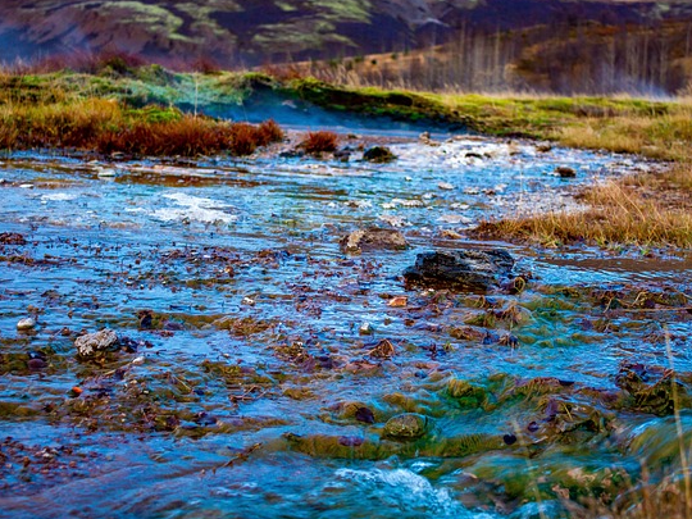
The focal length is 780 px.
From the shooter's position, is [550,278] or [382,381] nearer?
[382,381]

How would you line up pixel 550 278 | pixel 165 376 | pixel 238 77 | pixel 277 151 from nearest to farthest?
pixel 165 376
pixel 550 278
pixel 277 151
pixel 238 77

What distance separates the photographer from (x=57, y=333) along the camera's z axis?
404cm

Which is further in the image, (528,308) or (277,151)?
(277,151)

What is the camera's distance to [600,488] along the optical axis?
9.16 feet

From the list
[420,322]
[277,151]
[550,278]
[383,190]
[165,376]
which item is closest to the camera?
[165,376]

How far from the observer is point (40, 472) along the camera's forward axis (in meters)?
2.75

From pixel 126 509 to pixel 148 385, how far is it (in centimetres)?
99

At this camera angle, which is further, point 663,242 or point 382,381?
point 663,242

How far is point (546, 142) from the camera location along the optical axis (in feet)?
61.2

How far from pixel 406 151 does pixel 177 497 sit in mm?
13225

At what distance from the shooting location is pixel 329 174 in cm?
1169

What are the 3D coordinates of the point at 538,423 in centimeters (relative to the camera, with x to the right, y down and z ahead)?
(82, 70, 332)

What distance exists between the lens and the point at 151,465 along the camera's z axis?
2846 millimetres

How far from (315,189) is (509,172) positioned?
3.93 meters

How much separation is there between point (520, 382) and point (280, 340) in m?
1.27

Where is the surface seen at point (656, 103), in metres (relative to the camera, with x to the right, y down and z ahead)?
(11.45, -5.76, 28.61)

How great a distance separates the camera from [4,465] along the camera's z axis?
2.77 m

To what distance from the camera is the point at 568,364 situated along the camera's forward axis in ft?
13.0

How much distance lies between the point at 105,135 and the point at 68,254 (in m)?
7.41

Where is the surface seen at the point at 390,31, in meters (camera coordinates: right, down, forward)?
(4.52, -23.29, 79.75)

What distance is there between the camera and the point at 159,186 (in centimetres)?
944

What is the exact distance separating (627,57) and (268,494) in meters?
56.8
